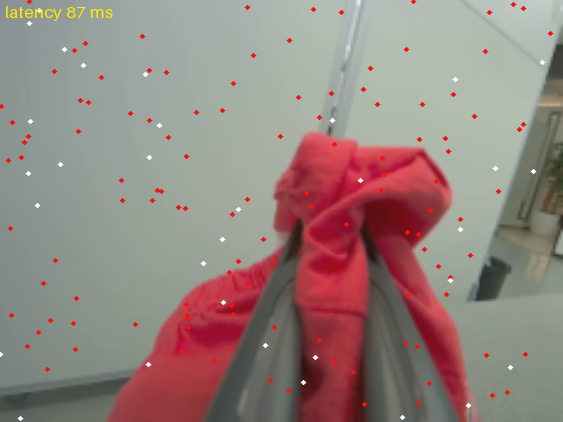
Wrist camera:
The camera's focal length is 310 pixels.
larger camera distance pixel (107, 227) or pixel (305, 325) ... pixel (107, 227)
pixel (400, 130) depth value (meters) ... 0.896
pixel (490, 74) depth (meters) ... 0.993
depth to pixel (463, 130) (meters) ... 1.014
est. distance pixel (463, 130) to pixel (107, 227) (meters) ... 1.105
